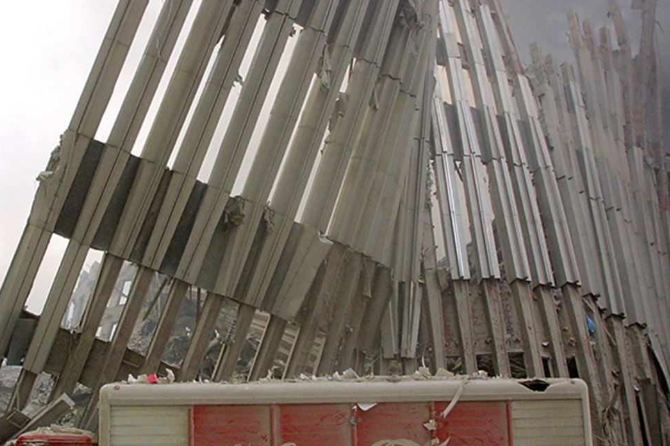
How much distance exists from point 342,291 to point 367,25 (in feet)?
19.1

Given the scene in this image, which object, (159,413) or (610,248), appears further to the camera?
(610,248)

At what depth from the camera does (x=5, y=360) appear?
14490 mm

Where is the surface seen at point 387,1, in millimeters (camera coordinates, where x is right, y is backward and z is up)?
(1112, -18999, 4857)

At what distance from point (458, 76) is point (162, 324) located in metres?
13.4

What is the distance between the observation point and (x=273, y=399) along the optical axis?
926cm

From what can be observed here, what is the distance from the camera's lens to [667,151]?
38.1 meters

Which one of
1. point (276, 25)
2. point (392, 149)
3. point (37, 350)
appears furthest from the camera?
point (392, 149)

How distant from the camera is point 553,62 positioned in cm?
2827

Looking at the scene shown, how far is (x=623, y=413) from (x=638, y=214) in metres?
7.99

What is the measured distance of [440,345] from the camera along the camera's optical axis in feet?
68.8

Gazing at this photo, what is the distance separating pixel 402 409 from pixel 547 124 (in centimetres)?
1840

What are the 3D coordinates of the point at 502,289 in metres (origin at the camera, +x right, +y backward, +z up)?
(4.21, -22.23, -1.71)

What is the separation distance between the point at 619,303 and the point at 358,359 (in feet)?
30.0

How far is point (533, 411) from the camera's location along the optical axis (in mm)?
9774

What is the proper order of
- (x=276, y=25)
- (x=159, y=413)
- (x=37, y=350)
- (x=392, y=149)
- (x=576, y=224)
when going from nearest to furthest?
1. (x=159, y=413)
2. (x=37, y=350)
3. (x=276, y=25)
4. (x=392, y=149)
5. (x=576, y=224)

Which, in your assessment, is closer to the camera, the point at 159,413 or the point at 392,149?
the point at 159,413

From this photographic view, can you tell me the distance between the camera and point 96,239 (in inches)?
562

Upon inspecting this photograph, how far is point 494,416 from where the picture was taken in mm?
9705

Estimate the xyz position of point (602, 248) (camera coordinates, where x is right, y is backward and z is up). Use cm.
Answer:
(759, -2544, -76)

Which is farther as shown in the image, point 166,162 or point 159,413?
point 166,162

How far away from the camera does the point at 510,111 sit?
2522 cm

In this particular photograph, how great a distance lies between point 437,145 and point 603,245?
611 cm
